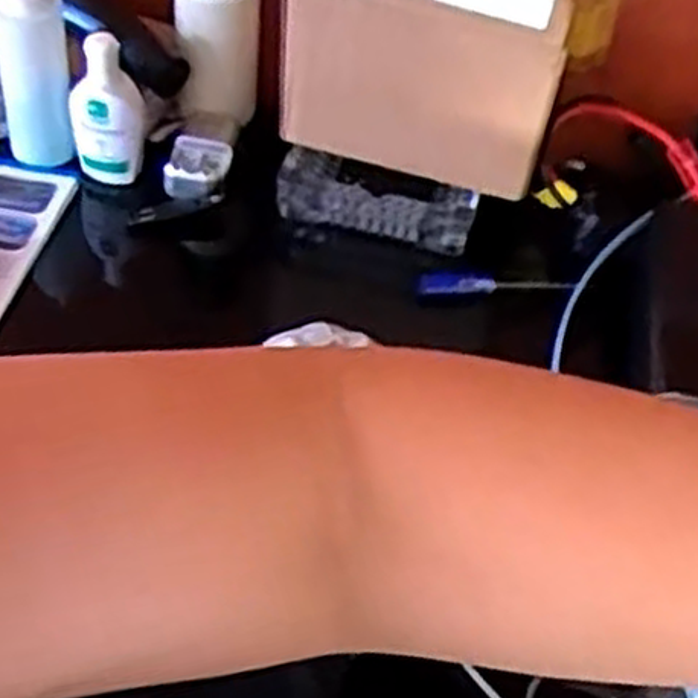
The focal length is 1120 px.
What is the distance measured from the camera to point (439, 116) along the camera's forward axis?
2.652 feet

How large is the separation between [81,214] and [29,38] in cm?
14.4

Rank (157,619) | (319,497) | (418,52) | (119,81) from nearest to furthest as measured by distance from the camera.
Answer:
(157,619) → (319,497) → (418,52) → (119,81)

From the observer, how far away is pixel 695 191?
82.2 centimetres

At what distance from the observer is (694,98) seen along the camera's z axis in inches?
34.96

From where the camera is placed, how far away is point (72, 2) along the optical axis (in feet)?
2.917

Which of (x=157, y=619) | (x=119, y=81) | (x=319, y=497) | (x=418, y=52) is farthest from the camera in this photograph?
(x=119, y=81)

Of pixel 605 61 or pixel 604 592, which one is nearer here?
pixel 604 592

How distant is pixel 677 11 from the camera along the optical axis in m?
0.844

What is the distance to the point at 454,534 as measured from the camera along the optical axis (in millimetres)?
295

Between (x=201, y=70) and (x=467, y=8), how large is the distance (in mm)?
262

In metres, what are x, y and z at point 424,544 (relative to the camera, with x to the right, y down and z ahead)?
(0.020, 0.052, 0.297)

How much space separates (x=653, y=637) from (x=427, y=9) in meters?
0.559

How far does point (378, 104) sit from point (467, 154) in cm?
7.3

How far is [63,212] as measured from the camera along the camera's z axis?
0.897 m

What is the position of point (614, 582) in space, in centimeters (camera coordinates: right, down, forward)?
(6.6, 5.8, 28.1)

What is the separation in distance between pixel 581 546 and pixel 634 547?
0.043 ft

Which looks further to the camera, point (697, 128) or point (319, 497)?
point (697, 128)

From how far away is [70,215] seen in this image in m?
0.913

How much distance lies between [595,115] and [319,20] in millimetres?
213

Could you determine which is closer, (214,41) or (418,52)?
(418,52)

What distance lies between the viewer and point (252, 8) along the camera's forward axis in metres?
0.883

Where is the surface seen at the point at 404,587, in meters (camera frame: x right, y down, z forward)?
(0.015, 0.065, 0.303)
